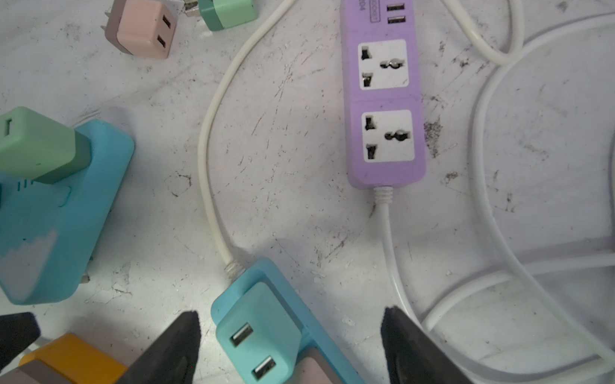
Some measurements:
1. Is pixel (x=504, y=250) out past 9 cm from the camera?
Yes
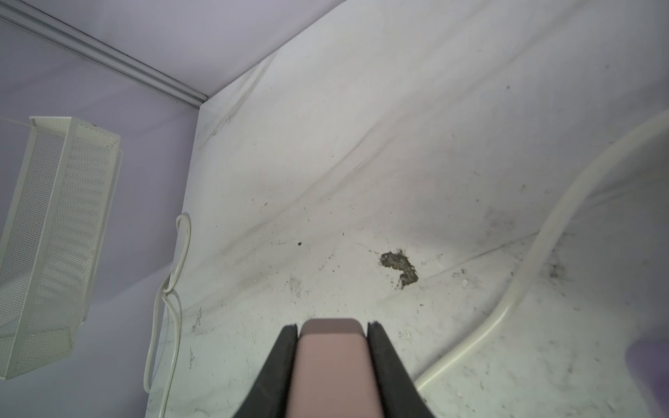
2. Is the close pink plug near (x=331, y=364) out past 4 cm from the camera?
Yes
